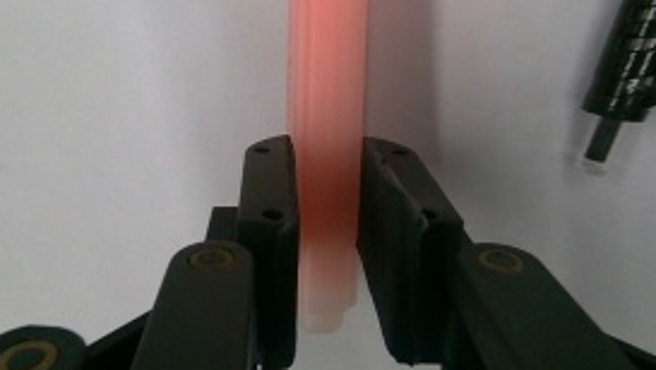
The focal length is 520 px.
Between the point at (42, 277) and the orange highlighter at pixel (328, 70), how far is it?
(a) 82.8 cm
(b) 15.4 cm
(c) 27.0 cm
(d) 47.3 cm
b
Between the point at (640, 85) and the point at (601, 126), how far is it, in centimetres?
1.0 cm
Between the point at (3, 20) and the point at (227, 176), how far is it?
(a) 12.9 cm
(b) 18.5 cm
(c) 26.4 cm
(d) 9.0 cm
d
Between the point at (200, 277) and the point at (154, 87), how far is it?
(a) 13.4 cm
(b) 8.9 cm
b
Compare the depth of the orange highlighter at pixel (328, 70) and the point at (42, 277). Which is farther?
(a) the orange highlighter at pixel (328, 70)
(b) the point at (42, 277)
b
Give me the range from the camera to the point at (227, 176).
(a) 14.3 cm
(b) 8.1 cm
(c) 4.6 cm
a
